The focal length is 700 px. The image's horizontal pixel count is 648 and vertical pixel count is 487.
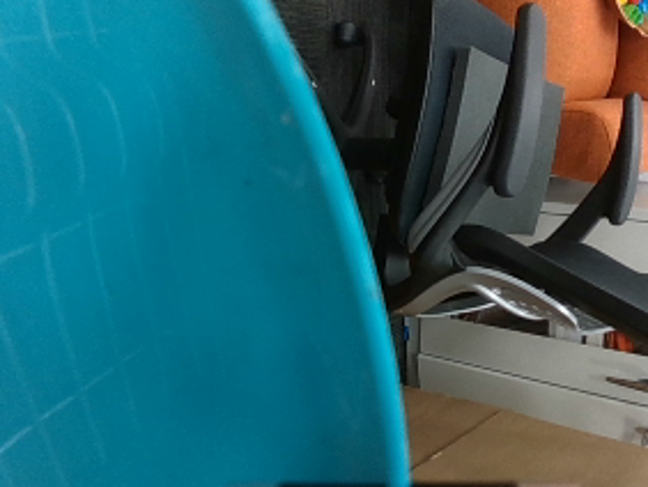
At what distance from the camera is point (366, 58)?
153.2 centimetres

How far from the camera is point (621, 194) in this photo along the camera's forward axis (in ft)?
4.489

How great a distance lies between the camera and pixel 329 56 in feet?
5.217

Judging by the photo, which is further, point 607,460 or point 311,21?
point 311,21

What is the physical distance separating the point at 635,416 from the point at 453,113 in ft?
3.069

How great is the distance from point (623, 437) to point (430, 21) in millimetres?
1116

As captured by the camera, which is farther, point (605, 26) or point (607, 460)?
point (605, 26)

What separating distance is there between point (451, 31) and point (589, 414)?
103.4cm

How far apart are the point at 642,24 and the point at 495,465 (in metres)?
1.185

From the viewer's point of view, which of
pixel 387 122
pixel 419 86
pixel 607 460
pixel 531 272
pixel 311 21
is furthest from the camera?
pixel 387 122

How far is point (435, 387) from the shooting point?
1969 millimetres

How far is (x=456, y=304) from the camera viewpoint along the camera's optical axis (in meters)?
1.396

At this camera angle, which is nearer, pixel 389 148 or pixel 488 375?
pixel 389 148

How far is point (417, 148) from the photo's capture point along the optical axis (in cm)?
114.4

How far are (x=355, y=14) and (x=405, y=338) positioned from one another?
0.910 meters

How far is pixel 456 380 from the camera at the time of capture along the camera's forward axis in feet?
6.322

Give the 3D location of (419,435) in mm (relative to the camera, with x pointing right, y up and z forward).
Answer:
(192, -387, 1413)

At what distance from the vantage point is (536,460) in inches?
50.72

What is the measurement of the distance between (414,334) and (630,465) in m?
0.819

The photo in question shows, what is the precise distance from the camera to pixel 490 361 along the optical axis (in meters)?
1.859

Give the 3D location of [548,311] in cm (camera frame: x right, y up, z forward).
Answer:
(33.4, -10.1, 104.4)

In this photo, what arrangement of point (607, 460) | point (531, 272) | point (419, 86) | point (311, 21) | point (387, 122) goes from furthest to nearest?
point (387, 122) > point (311, 21) > point (607, 460) > point (419, 86) > point (531, 272)

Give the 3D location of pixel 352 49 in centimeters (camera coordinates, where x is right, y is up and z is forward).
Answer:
(6.7, 45.3, 164.3)
